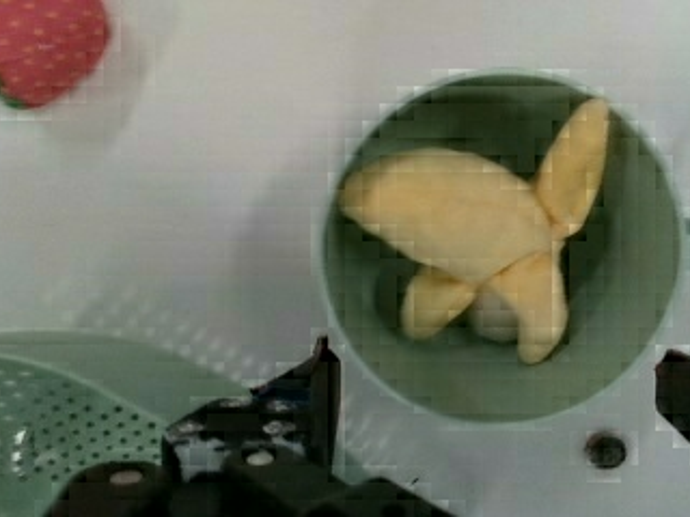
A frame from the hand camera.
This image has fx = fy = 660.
<question>Camera distance of the pale yellow banana seen at (458, 216)?</question>
<answer>The estimated depth of the pale yellow banana seen at (458, 216) from the camera is 239 millimetres.</answer>
<question>Camera distance of pixel (305, 337)?</question>
<answer>The estimated depth of pixel (305, 337) from the camera is 290 millimetres.</answer>
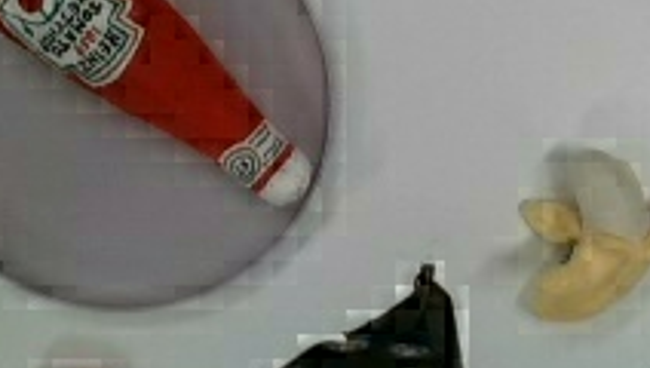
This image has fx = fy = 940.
<question>Camera distance of the banana seen at (605, 246)?</question>
<answer>The estimated depth of the banana seen at (605, 246) from the camera is 530 millimetres.</answer>
<question>Camera distance of pixel (611, 203)?</question>
<answer>The estimated depth of pixel (611, 203) from the camera is 534 millimetres.</answer>
